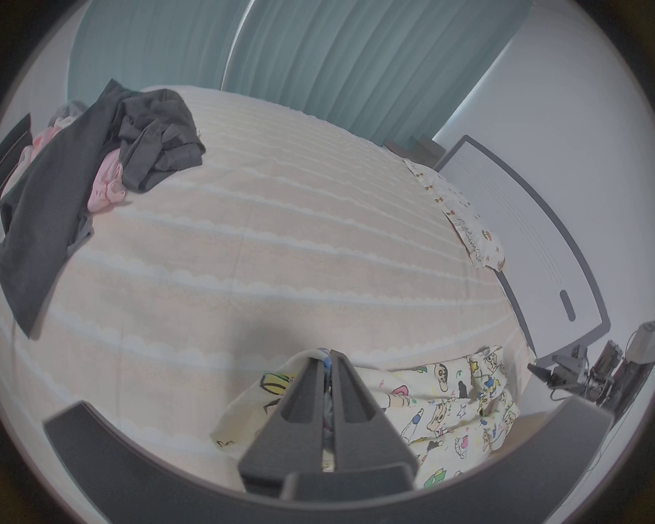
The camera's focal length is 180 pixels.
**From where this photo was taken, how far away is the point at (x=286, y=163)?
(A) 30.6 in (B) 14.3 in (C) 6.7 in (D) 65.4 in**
(B)

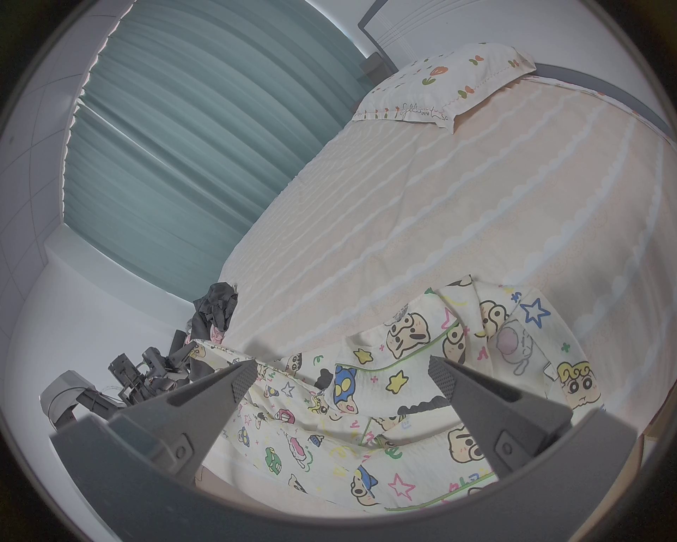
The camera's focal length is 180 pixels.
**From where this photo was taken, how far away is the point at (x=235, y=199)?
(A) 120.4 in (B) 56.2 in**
(B)

